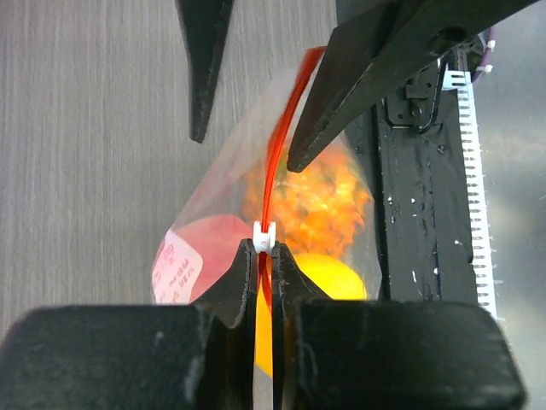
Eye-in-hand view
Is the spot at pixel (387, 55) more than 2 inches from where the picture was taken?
yes
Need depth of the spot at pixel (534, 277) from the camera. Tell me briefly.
The spot at pixel (534, 277) sits 15.6 inches from the camera.
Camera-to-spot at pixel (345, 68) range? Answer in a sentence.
The spot at pixel (345, 68) appears at a camera distance of 4.3 inches.
